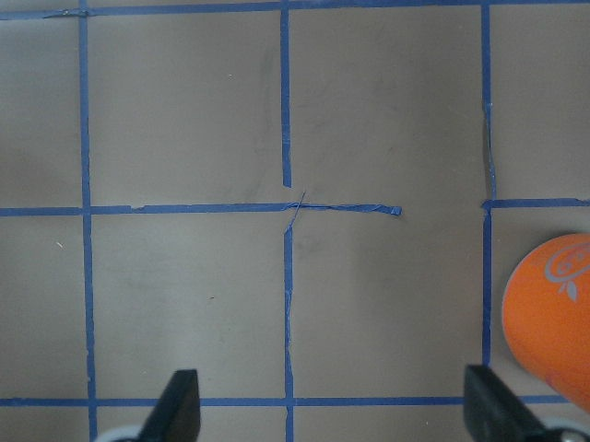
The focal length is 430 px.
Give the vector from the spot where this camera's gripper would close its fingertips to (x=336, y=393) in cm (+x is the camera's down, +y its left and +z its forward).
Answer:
(15.1, -3.7, 36.0)

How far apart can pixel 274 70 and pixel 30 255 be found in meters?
0.37

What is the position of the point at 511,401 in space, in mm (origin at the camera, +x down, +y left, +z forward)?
(50, -59, 118)

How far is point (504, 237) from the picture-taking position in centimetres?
50.8

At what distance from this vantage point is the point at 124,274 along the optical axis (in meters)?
0.52

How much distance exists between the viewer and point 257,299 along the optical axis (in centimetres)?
51.9

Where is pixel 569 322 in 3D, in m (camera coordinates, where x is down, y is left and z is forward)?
(0.089, -0.242, 0.377)

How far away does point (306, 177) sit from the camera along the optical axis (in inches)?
20.17

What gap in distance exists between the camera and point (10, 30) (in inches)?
20.25

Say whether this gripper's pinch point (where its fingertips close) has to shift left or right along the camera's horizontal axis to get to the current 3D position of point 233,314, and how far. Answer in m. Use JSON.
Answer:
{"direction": "left", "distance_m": 0.088}

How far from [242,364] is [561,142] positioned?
18.25 inches

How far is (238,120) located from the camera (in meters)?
0.51

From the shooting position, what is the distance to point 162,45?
0.51 metres

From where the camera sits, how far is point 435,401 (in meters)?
0.52

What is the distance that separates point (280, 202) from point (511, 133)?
284 mm

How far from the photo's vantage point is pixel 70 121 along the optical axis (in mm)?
517

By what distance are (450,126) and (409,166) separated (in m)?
0.07

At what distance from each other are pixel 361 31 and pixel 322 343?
376mm

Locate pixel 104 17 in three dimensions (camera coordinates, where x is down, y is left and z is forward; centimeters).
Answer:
(-24.6, 22.9, 51.1)

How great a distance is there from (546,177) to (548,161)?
0.02 m

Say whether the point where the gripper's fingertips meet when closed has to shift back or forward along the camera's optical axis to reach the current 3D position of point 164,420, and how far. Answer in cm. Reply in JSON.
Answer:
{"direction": "back", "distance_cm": 4.7}

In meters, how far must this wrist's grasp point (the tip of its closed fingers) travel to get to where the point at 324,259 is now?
0.36
